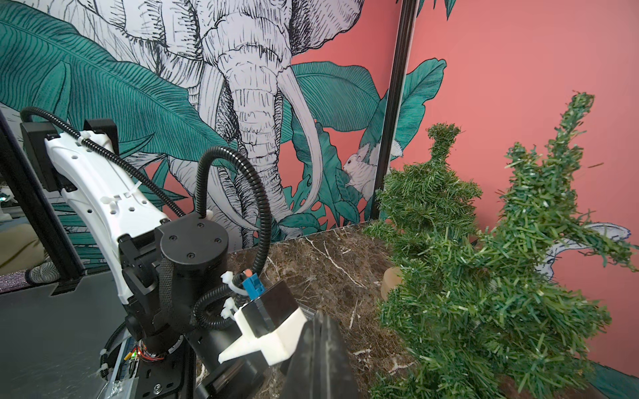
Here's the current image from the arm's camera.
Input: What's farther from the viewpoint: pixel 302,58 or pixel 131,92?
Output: Pixel 302,58
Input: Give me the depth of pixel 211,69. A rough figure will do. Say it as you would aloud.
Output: Five hundred fifty-nine millimetres
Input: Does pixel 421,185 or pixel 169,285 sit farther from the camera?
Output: Pixel 421,185
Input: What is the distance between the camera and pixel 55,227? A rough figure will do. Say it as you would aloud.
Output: Five hundred sixty millimetres
